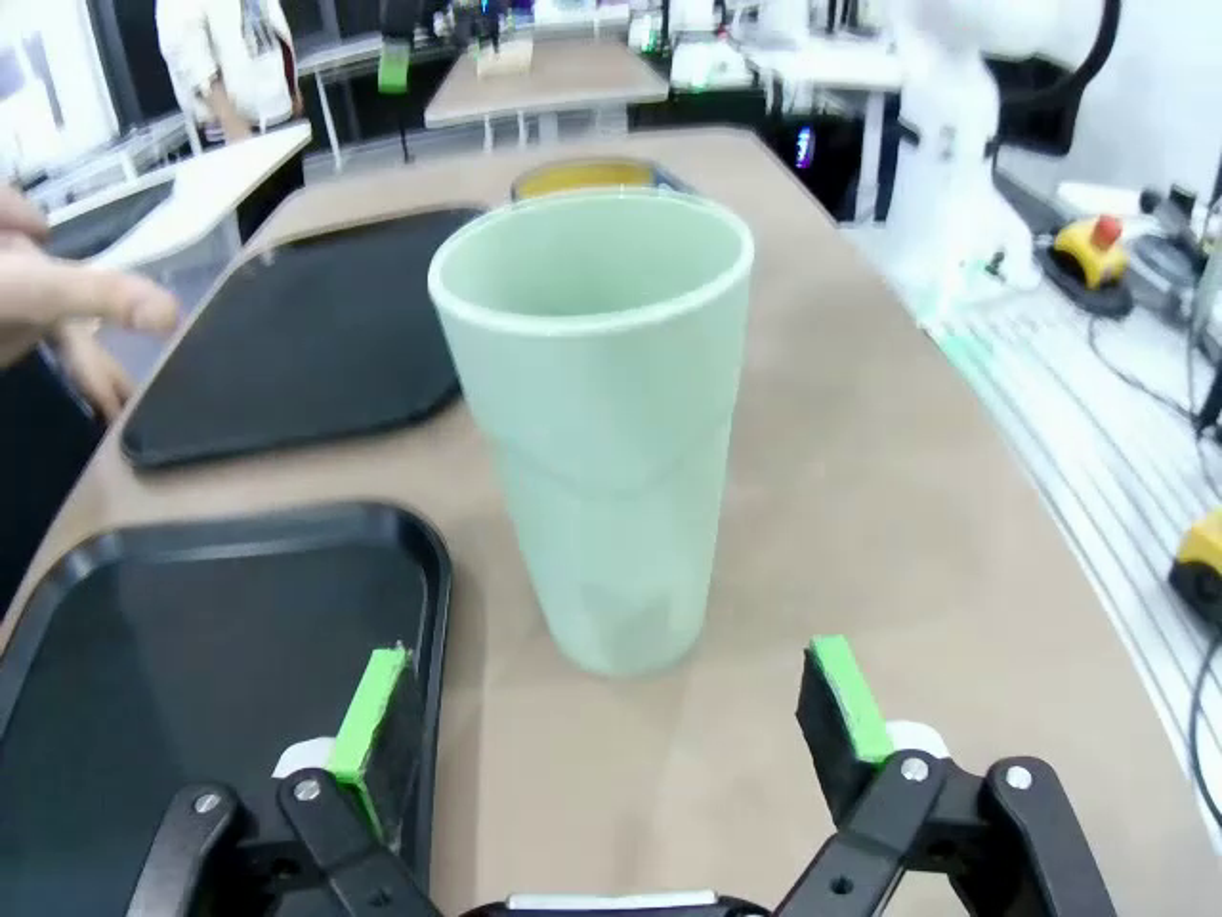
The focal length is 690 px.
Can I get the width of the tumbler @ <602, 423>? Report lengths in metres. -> I'd estimate 0.072 metres.
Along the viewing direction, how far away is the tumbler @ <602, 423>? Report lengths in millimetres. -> About 166 millimetres.
